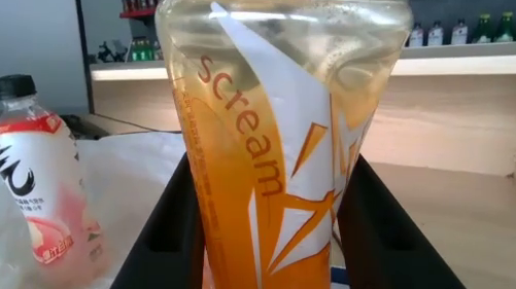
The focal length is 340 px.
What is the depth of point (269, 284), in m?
0.094
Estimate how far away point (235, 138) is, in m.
0.075
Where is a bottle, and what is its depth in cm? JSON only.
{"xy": [35, 156], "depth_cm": 29.1}
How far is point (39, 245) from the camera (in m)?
0.323
